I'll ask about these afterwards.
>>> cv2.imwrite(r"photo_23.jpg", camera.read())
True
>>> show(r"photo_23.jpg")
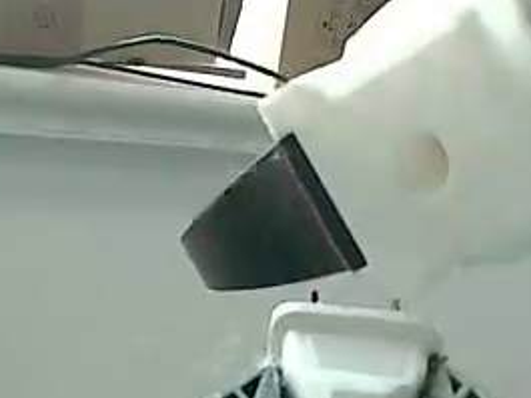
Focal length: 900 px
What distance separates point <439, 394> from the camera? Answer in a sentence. It's 12.2 cm away.
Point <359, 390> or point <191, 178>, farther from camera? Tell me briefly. Point <191, 178>, I'd say.
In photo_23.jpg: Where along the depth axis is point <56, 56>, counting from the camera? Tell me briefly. 42.8 cm from the camera.
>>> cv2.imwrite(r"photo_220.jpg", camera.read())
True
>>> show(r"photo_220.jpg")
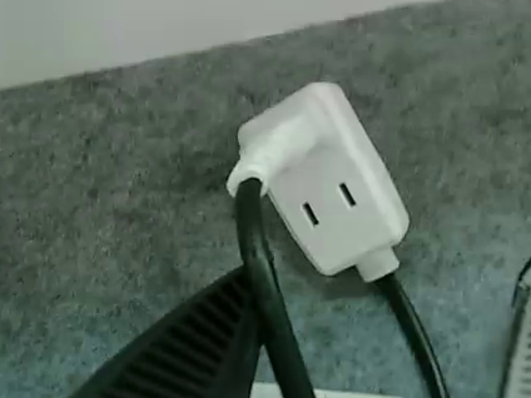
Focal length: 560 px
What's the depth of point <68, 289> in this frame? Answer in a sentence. Point <68, 289> sits about 18.0 cm away.
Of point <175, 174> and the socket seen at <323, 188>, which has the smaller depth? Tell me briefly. Closer: the socket seen at <323, 188>
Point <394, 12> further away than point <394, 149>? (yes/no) yes
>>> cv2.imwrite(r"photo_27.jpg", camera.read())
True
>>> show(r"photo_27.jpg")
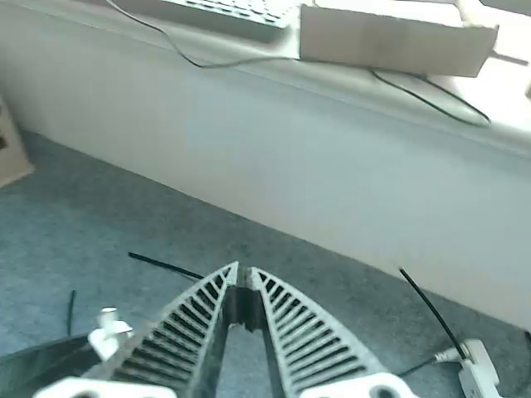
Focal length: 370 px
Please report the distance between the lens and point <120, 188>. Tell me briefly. Maybe 60.9 cm.
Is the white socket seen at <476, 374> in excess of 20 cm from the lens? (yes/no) yes
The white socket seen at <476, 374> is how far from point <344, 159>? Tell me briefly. approx 27.5 cm
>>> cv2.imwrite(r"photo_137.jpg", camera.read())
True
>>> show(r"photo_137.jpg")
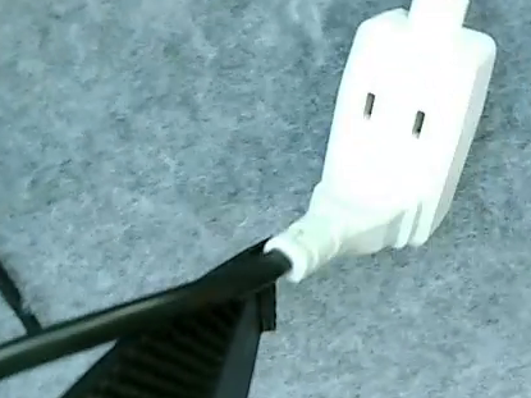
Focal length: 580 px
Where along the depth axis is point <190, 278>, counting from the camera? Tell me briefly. 18.2 cm.
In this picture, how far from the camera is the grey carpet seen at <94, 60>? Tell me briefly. 14.4 cm.
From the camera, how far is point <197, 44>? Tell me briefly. 14.0 cm.
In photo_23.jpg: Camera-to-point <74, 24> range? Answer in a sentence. Point <74, 24> sits about 43.5 cm away.
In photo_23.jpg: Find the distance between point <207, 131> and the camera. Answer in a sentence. Point <207, 131> sits about 44.4 cm away.
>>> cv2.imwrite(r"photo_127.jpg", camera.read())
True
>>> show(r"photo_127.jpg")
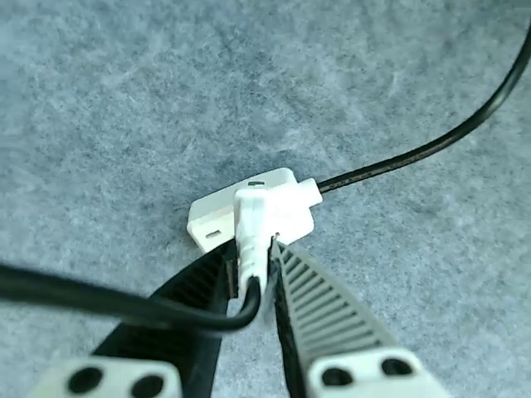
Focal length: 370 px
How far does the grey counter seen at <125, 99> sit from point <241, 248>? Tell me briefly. Estimated: 8.0 cm.
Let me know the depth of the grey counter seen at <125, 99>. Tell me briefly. About 15.3 cm from the camera.
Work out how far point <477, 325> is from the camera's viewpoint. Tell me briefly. 21.8 cm, roughly.
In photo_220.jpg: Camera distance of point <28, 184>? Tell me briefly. Roughly 20.5 cm from the viewpoint.
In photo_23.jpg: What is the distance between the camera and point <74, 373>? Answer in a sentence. The depth is 47.3 cm.
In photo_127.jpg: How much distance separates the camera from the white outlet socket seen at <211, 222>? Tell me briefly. Around 15.6 cm.
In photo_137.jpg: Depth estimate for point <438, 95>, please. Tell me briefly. 11.4 cm from the camera.
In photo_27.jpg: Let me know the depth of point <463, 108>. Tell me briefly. Roughly 34.3 cm.
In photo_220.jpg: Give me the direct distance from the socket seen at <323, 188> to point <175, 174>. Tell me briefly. Around 6.8 cm, point to point.
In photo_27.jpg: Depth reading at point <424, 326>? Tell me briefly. Depth: 48.2 cm.
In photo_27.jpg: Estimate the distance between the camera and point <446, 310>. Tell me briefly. Depth: 50.4 cm.
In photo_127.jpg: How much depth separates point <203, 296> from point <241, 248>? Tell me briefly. 2.2 cm behind.
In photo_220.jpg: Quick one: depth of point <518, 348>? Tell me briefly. Roughly 9.1 cm.
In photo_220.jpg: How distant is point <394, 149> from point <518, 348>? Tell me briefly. roughly 10.6 cm
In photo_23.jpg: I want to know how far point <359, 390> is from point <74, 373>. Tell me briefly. Just about 37.0 cm.
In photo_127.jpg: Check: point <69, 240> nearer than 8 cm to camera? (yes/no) no
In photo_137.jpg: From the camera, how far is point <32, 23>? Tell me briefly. 14.0 cm from the camera.
